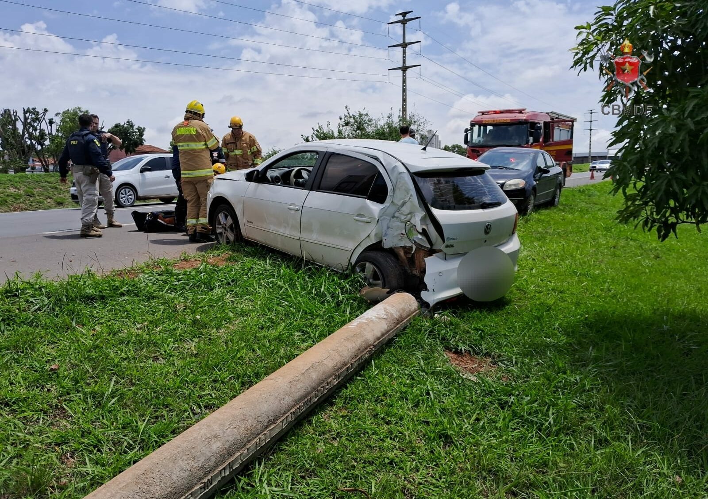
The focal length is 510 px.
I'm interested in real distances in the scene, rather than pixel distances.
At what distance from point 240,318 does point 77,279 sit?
1558 mm

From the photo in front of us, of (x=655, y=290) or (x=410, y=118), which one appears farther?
(x=410, y=118)

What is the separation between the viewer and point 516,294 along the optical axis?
5.60 m

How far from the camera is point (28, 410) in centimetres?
293

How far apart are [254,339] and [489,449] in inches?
74.2

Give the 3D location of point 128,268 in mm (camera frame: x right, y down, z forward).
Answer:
(-2359, 195, 5398)

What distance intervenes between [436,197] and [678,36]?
216 centimetres

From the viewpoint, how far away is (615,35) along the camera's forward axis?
4129mm

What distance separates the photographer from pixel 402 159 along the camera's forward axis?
4.89 m

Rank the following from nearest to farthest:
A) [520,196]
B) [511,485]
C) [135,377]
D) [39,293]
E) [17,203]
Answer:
1. [511,485]
2. [135,377]
3. [39,293]
4. [520,196]
5. [17,203]

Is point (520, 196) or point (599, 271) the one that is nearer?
point (599, 271)

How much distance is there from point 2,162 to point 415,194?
41.6 metres

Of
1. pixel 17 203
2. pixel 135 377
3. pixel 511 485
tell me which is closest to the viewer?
pixel 511 485

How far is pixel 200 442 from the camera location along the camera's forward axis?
244 centimetres

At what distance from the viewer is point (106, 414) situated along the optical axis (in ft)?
9.63

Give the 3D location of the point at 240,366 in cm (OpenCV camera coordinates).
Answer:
(-78, 81, 355)

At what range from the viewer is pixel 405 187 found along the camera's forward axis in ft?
15.4

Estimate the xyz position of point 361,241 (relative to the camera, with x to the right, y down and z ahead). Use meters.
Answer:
(0.07, -0.08, 5.00)

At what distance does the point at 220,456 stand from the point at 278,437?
47 cm

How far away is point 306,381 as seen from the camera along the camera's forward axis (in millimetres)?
3066

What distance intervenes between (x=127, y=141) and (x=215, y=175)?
52997 millimetres

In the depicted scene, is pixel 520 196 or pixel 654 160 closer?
pixel 654 160

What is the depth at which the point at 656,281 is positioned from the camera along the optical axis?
6.23 metres
